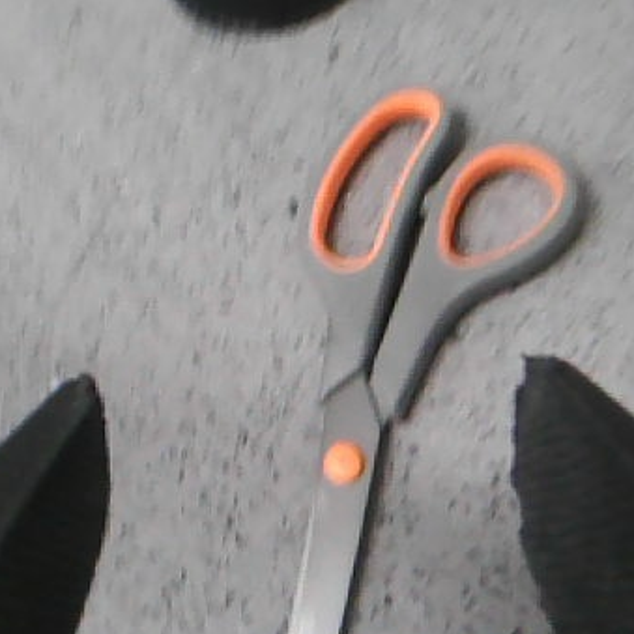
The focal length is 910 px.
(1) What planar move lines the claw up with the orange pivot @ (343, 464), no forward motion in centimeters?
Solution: 0.8 cm right, then 7.6 cm down.
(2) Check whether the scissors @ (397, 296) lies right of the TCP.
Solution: Yes.
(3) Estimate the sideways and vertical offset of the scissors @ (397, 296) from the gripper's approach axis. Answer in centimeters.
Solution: 2.4 cm right, then 4.8 cm down.
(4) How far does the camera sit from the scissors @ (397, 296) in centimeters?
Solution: 25.7 cm.
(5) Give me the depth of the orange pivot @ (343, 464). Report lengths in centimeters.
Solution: 23.2 cm.
